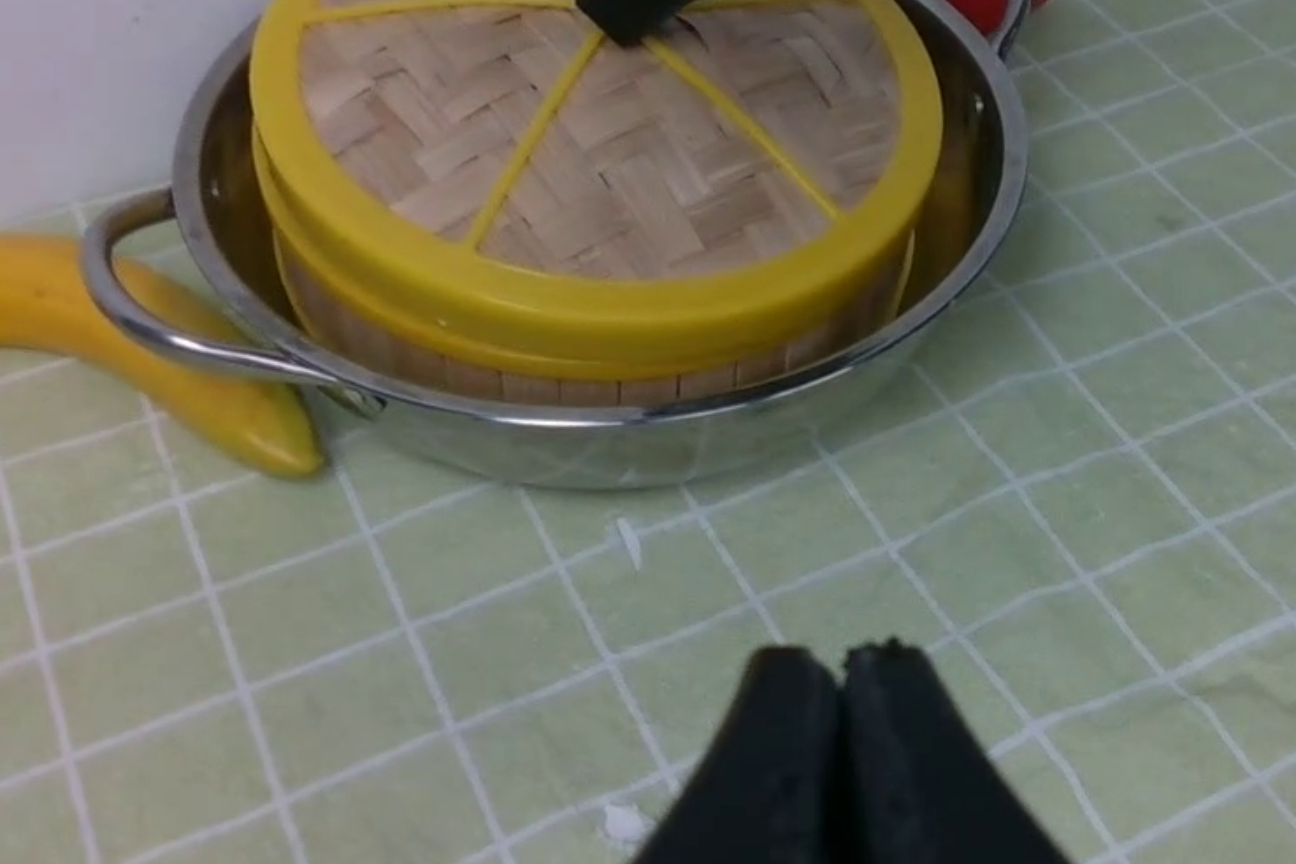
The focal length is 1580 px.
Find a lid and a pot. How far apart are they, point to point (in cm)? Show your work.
Lid: at (559, 185), depth ≈ 46.3 cm
Pot: at (590, 448), depth ≈ 45.1 cm
Difference in the image plane ≈ 7.7 cm
Depth difference = 46.3 − 45.1 = 1.2 cm
Distance = √(difference in the image plane² + depth difference²) = √(7.7² + 1.2²) = 7.8 cm
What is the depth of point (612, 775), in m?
0.429
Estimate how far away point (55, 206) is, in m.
0.583
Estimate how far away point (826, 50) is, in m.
0.523
